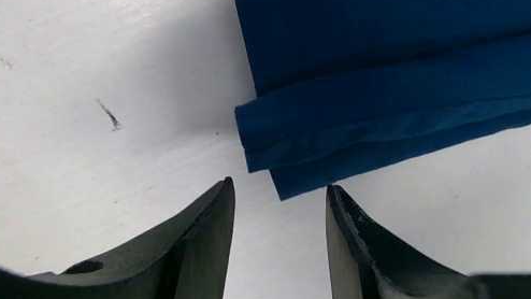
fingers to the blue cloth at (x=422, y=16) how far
roughly 88 mm
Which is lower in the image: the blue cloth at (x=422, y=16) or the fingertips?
the fingertips
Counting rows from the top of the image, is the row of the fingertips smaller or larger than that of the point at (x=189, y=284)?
smaller
